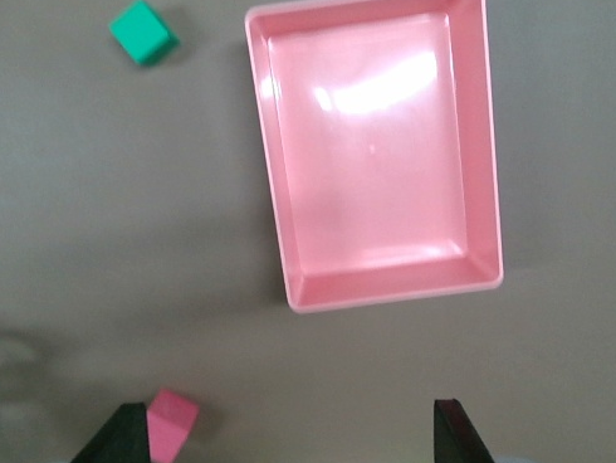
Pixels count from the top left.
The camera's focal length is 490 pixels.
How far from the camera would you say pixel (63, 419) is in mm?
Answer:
Looks like 696 millimetres.
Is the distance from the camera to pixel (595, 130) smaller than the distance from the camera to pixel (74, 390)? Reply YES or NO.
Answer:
YES
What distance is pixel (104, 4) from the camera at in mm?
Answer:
Looks like 580 millimetres.
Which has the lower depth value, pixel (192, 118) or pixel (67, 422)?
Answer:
Pixel (192, 118) is nearer.
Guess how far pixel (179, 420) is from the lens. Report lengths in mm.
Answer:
Pixel (179, 420) sits about 640 millimetres away.
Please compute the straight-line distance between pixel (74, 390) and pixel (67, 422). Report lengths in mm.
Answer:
About 52 millimetres.
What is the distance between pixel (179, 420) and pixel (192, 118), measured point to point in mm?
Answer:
About 389 millimetres apart.
